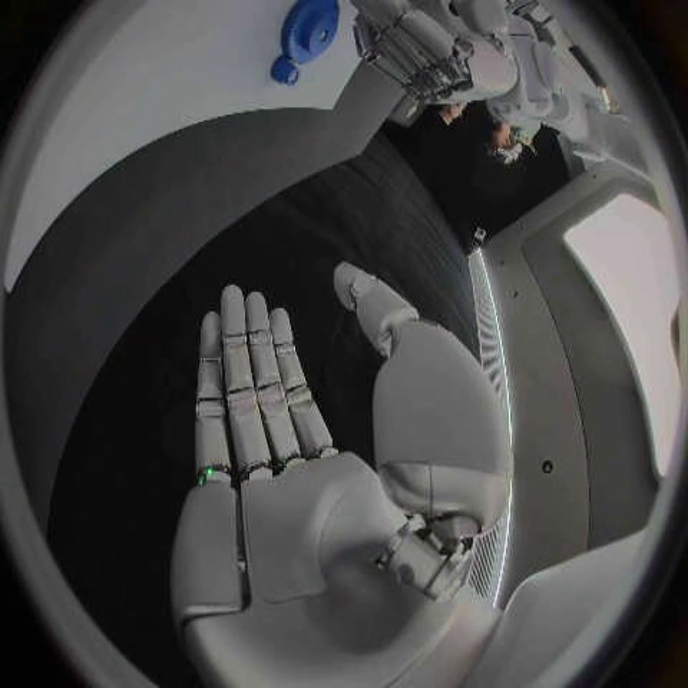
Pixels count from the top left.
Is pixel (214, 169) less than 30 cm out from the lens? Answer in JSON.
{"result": true}
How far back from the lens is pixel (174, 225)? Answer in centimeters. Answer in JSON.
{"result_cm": 14.3}
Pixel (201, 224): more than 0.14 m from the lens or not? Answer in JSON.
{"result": true}
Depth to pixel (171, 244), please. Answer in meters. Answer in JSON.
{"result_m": 0.155}
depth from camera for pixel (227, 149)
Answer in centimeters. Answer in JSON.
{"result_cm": 13.9}
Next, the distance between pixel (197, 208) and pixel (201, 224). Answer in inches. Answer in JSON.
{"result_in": 1.1}
